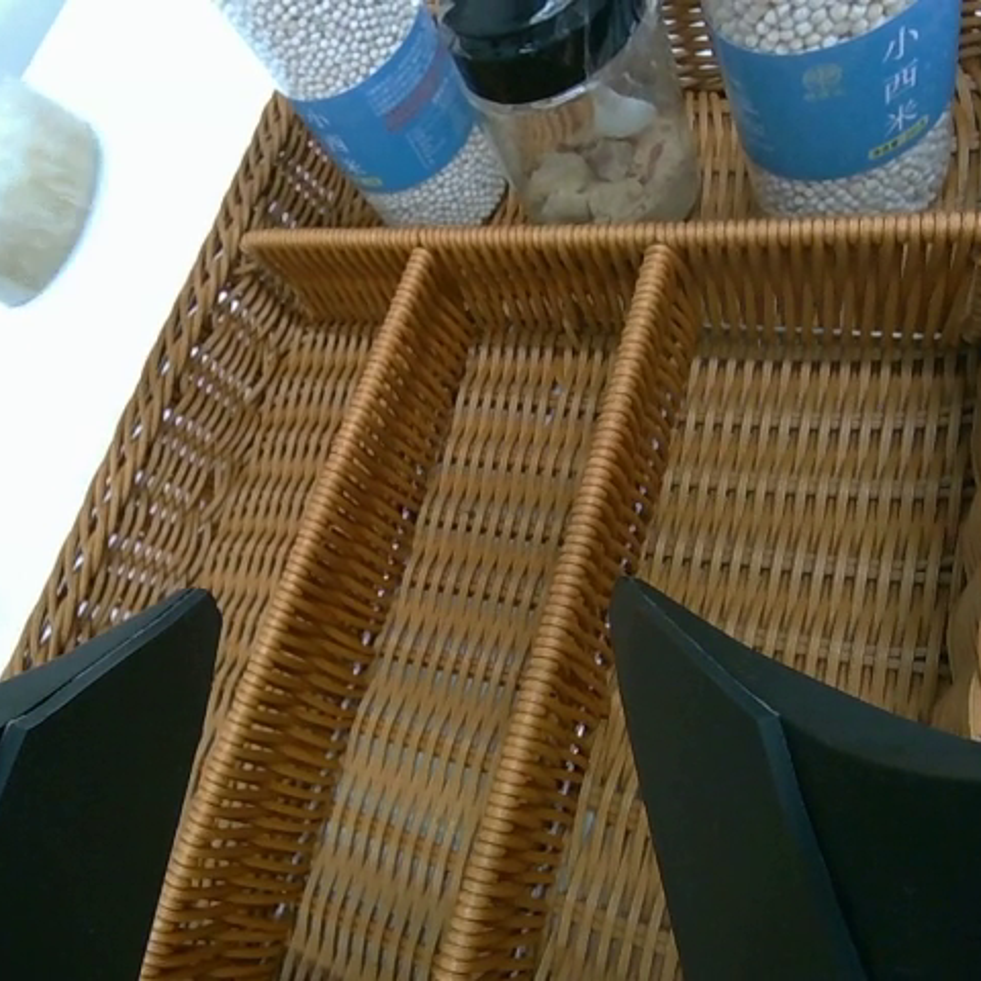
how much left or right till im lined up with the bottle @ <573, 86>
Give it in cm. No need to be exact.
Around 4 centimetres to the right.
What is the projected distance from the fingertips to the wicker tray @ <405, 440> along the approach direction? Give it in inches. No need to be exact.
Close to 5 inches.
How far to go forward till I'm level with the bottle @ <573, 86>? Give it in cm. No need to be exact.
16 centimetres from the fingertips.
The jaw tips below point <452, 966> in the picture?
No.
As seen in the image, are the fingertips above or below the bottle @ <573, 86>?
In the image, the fingertips are below the bottle @ <573, 86>.
